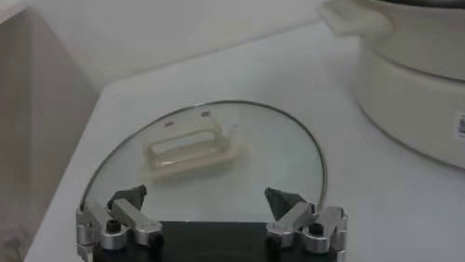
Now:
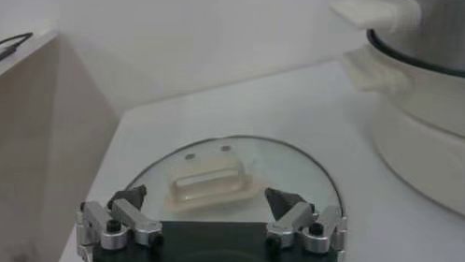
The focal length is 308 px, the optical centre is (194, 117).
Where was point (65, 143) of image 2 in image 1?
[47, 122]
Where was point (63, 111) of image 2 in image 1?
[42, 89]
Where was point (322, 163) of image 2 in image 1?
[304, 122]
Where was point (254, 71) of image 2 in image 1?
[236, 36]
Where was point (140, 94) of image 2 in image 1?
[120, 67]
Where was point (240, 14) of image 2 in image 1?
out of view
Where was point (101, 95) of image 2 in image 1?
[79, 70]
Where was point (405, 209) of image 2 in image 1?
[388, 161]
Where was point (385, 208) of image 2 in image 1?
[367, 162]
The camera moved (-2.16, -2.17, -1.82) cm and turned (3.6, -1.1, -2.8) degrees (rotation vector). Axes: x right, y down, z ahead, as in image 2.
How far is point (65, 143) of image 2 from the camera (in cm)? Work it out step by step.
Same point in image 1: (47, 122)
Lens distortion: small
Without the rotation = (47, 122) rotated by (-3.6, 1.1, 2.8) degrees = (53, 134)
Shift in x = 53 - 65 = -12 px
Pixels from centre = 53 - 194 = -141 px
Depth = (focal length · move right - pixels from centre · move ahead) / shift = (308 · (-2.16) - (-141) · (-1.82)) / (-12) = (-665.28 - 256.62) / (-12) = -921.9 / (-12) = 76.8 cm
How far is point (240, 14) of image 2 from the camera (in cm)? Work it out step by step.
Same point in image 1: out of view, so can't triangulate
Depth ≈ 58.4 cm
